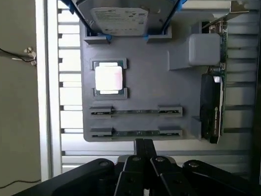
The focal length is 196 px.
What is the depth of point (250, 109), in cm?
33.3
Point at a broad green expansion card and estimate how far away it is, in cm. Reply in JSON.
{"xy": [213, 108], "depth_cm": 25.0}
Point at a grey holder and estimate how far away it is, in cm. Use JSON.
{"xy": [153, 89], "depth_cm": 31.9}
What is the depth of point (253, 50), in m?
0.33
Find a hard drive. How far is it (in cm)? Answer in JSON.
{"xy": [124, 17], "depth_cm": 21.8}
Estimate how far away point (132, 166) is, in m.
0.10
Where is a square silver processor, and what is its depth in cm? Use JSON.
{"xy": [108, 78], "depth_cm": 30.4}
